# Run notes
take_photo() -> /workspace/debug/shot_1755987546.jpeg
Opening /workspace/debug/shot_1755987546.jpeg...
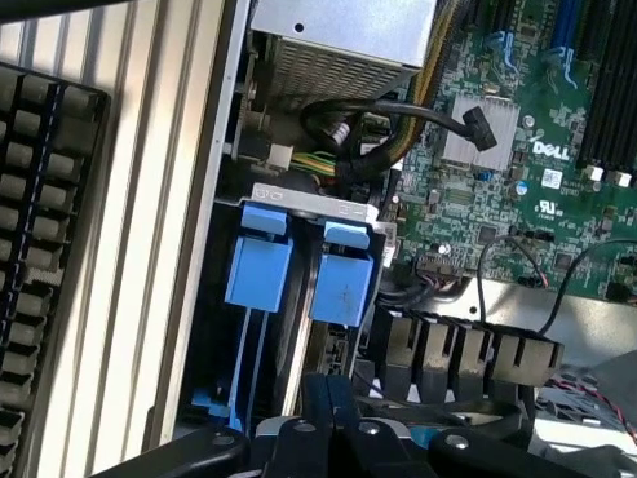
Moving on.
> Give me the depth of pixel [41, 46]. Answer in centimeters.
Its depth is about 31.7 cm.
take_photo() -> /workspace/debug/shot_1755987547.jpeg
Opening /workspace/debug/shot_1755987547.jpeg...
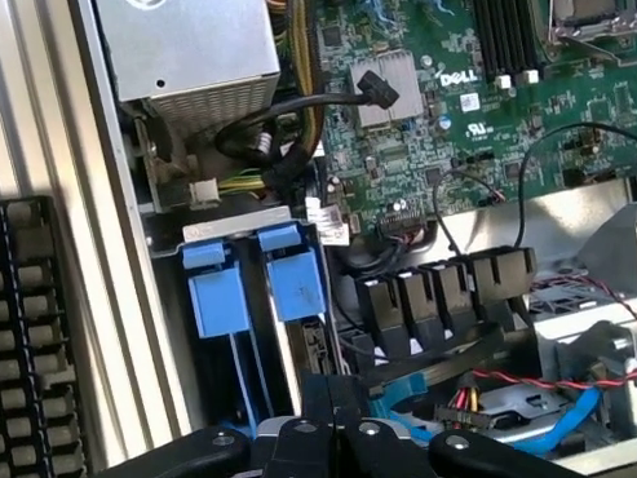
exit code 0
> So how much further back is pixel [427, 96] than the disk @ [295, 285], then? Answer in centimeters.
It's 14.8 cm farther away.
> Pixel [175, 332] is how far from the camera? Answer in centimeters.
The camera is 22.1 cm from pixel [175, 332].
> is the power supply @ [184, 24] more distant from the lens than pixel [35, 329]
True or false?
False
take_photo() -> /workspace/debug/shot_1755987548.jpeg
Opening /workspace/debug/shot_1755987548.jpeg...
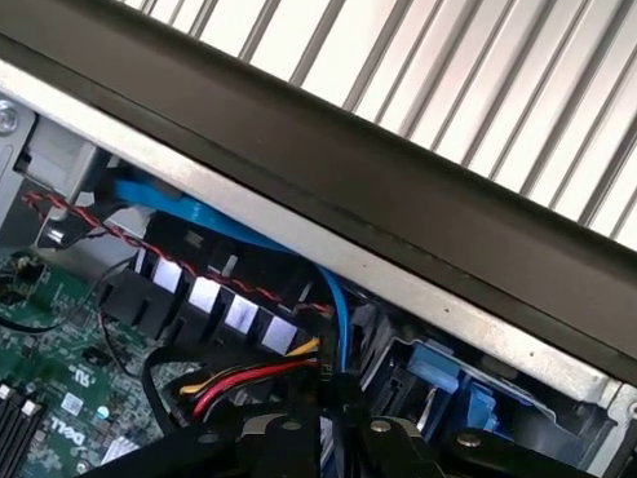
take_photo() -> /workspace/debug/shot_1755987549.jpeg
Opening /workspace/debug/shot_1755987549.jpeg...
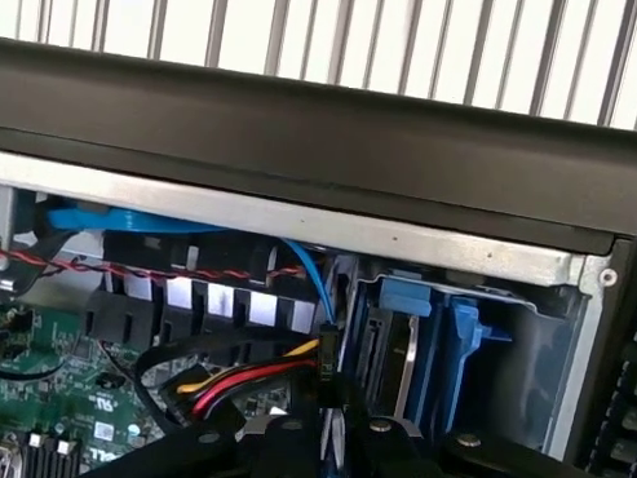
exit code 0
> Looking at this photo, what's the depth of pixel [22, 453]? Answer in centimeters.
Somewhere near 34.3 cm.
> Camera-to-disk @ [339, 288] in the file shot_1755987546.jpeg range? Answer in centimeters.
Close to 19.8 cm.
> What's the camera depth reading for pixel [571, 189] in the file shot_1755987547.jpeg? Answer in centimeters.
39.6 cm.
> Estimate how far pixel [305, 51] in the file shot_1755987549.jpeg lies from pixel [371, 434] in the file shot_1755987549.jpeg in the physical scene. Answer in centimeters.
27.5 cm or so.
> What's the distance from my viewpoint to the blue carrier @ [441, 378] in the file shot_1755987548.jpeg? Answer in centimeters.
About 16.7 cm from the camera.
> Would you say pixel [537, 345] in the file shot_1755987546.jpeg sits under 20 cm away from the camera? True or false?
False
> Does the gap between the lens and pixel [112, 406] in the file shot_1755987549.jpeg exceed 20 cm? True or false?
True
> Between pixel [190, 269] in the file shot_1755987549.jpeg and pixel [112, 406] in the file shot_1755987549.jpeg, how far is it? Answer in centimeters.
16.9 cm or so.
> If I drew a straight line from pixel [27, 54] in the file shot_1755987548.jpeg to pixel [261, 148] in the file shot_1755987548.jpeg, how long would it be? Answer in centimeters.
I get 9.3 cm.
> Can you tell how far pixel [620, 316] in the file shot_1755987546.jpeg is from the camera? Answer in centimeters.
The camera is 38.8 cm from pixel [620, 316] in the file shot_1755987546.jpeg.
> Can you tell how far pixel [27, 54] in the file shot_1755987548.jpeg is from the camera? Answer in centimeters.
The depth is 17.4 cm.
